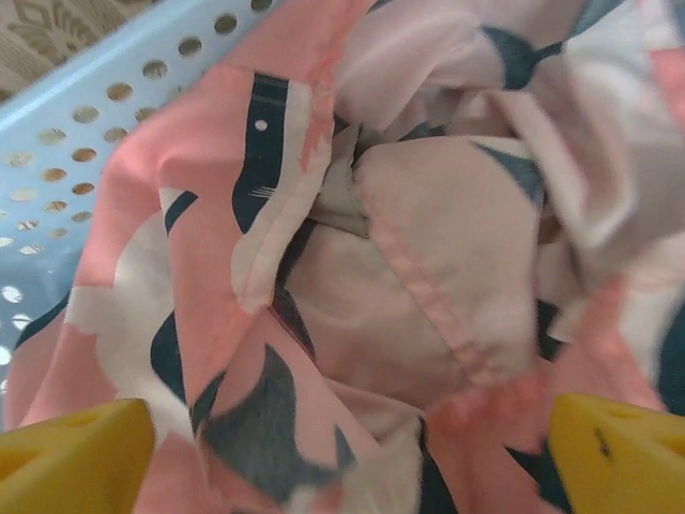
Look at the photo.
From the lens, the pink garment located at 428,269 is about 5.1 inches away.
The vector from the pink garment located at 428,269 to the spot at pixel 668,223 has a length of 2.9 inches.
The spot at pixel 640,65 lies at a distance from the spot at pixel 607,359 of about 4.3 inches.
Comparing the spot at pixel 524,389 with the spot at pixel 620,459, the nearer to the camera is the spot at pixel 620,459.
